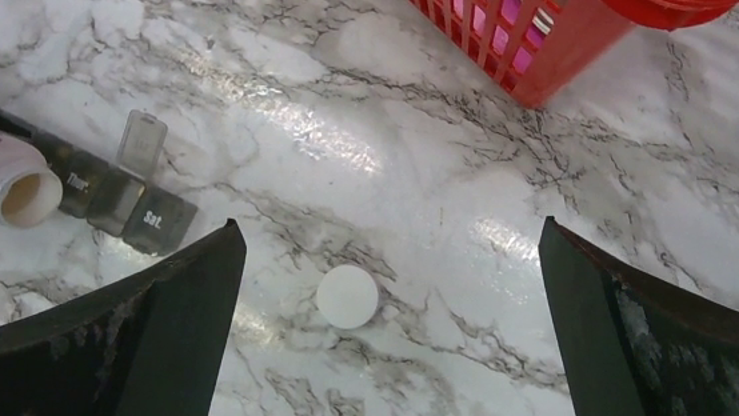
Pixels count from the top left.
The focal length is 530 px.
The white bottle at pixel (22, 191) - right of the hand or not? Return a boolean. False
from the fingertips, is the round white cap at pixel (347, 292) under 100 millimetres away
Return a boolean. False
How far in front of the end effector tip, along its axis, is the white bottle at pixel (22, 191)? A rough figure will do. The white bottle at pixel (22, 191): 92 millimetres.
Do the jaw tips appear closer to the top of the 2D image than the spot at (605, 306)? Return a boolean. True.
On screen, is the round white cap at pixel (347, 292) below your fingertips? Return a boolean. True.
